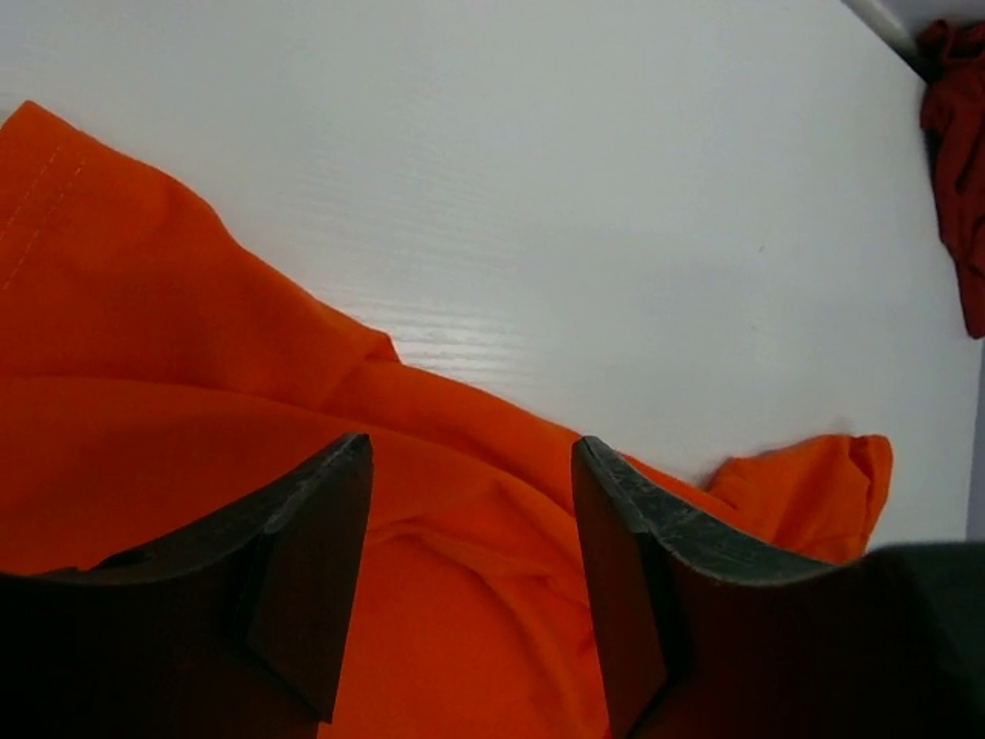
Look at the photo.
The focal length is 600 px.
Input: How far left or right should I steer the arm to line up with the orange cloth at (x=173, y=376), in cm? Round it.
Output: 9 cm to the left
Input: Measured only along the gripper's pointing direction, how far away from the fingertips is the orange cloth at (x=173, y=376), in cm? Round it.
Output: 3 cm
